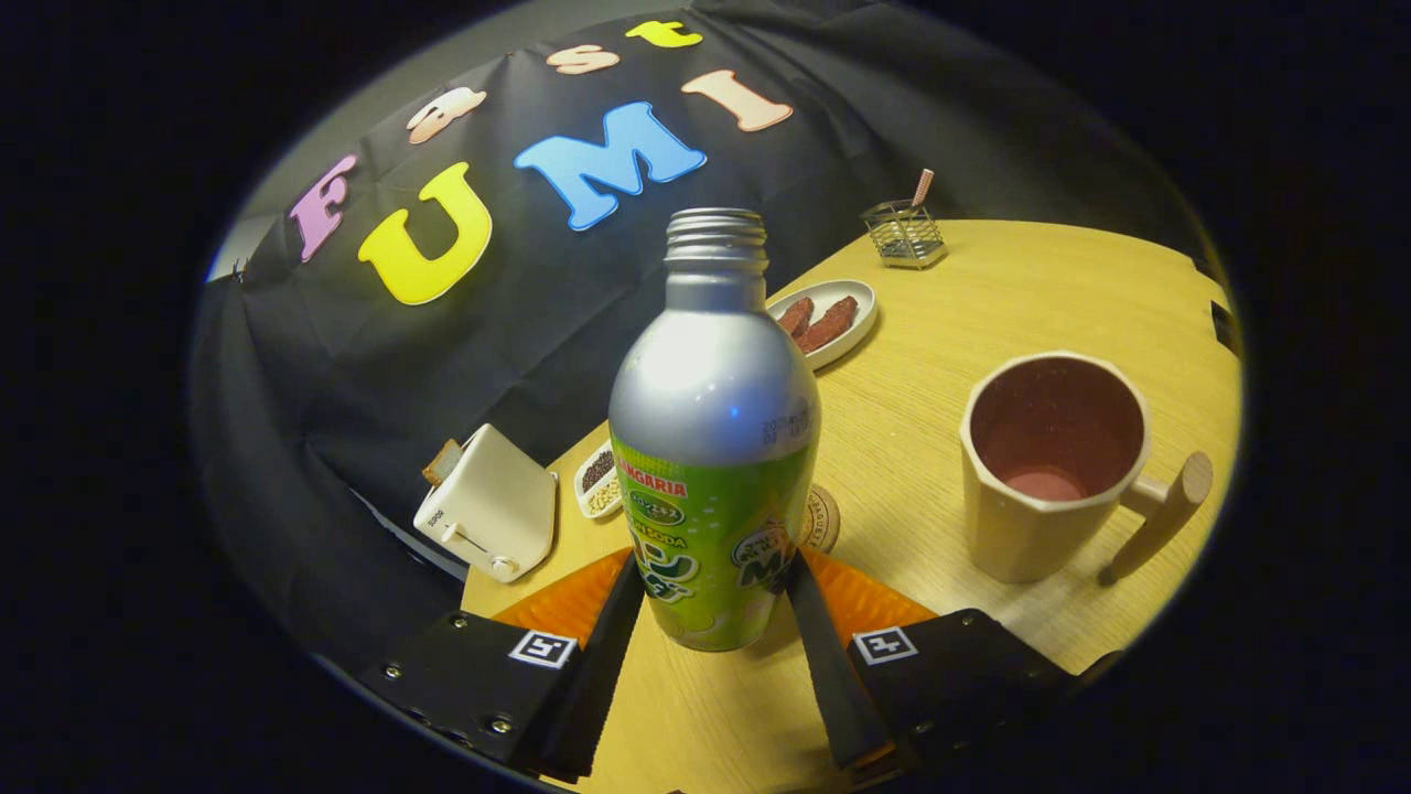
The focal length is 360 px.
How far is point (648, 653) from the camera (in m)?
0.20
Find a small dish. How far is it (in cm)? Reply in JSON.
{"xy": [601, 484], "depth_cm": 41.4}
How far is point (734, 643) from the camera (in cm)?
12.9
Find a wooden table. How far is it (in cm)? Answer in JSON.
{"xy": [991, 298], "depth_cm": 29.5}
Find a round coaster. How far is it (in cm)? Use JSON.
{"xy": [821, 518], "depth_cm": 22.6}
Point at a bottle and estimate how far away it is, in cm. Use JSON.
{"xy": [714, 441], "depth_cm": 8.3}
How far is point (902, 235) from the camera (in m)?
0.42
